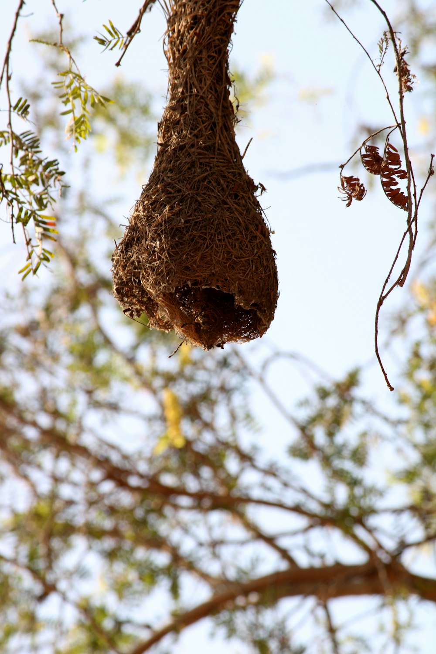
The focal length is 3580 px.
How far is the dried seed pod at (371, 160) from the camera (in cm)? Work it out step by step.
Endpoints: (371, 145), (372, 174)
Physical span: about 2.7 cm
Span in pixels = sqrt((372 - 371)^2 + (174 - 145)^2) = 29 px
Distance from the camera = focal length * physical span / span in pixels = 3580 * 2.7 / 29 = 333.3 cm
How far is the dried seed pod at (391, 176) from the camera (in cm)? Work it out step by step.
Endpoints: (392, 145), (394, 205)
Physical span: about 5.6 cm
Span in pixels = sqrt((394 - 392)^2 + (205 - 145)^2) = 60 px
Distance from the camera = focal length * physical span / span in pixels = 3580 * 5.6 / 60 = 334.1 cm
